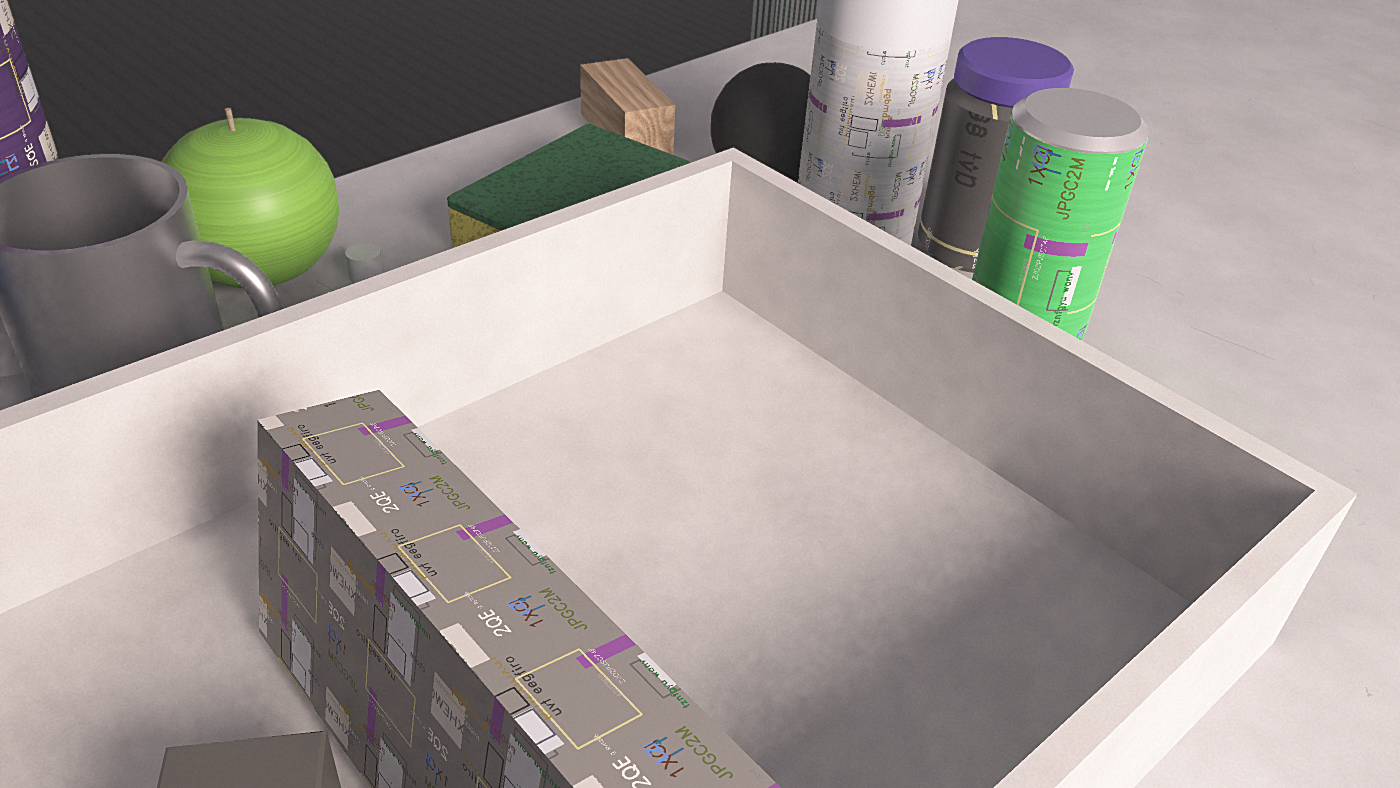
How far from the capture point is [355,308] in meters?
0.428

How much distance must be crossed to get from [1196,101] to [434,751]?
0.715 metres

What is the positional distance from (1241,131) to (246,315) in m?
0.633

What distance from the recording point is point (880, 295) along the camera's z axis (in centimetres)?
48.8

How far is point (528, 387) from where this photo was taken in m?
0.505

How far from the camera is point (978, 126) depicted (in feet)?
1.813

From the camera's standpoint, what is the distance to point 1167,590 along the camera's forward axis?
1.410 feet

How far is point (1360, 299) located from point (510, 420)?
1.479ft

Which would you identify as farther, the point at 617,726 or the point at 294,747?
the point at 294,747

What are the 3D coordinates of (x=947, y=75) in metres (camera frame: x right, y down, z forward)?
(0.176, -0.226, 0.811)

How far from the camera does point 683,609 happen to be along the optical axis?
0.410 metres

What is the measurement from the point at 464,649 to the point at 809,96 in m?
0.381

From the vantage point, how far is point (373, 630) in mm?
311

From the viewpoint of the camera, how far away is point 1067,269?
46.4cm

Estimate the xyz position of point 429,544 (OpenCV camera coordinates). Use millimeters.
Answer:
(-73, 41, 307)

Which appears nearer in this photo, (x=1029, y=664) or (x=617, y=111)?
(x=1029, y=664)

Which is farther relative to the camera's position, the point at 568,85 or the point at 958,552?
the point at 568,85
